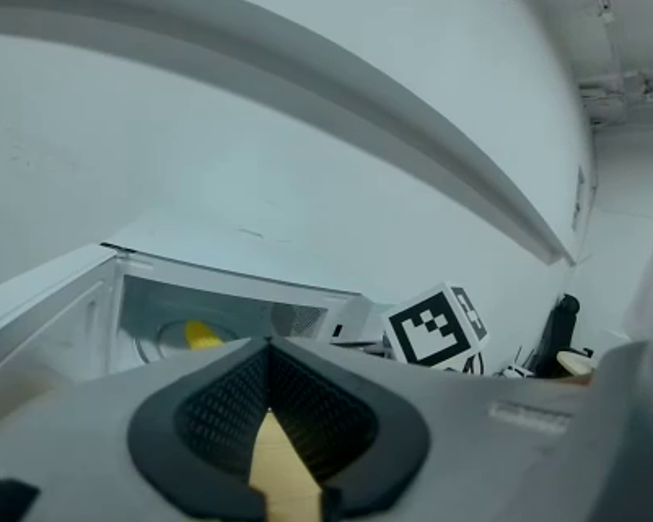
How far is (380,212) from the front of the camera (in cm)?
84.0

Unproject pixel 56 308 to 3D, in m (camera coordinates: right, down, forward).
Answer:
(-0.181, 0.043, 0.106)

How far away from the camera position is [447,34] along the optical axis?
606 millimetres

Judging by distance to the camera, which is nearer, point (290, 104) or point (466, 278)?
point (290, 104)

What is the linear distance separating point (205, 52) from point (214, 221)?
0.464 metres

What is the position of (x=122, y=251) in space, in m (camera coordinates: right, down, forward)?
(-0.218, -0.004, 0.208)

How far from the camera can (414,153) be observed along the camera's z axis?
853mm

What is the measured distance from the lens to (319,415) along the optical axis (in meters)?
0.085

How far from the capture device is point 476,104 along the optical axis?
0.736 m

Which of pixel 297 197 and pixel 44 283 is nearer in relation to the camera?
pixel 44 283

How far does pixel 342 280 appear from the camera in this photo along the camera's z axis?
45.0 cm

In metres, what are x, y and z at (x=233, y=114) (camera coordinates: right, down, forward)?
(-0.226, -0.379, 0.529)

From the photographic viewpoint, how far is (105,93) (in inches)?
13.77

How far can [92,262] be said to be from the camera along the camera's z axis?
154mm

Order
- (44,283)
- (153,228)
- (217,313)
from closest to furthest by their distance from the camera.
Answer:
(44,283)
(153,228)
(217,313)

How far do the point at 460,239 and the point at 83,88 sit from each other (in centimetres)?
146.9

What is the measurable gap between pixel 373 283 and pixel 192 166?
70.8cm

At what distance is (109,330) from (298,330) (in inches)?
11.74

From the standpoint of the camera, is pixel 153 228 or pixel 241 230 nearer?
pixel 153 228

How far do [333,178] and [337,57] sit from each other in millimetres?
337

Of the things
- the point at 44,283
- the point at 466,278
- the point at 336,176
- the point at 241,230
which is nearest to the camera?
the point at 44,283

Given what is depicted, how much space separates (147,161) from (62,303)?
19.92 inches

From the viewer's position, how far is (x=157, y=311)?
442mm
